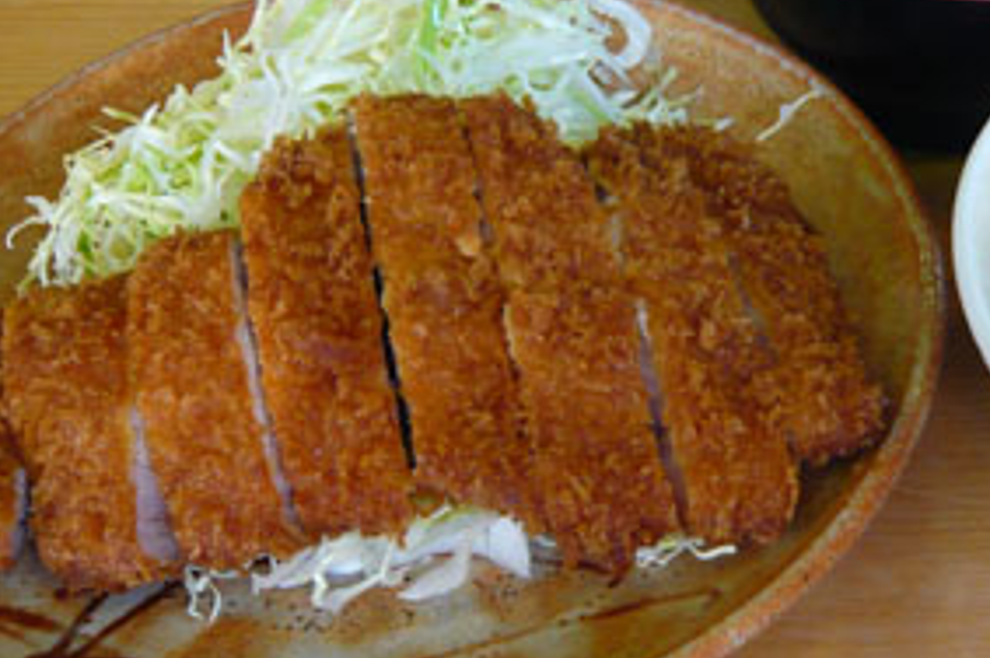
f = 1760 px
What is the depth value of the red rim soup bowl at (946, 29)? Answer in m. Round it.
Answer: 0.36m.
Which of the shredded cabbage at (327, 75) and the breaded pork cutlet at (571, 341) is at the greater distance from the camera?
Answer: The shredded cabbage.
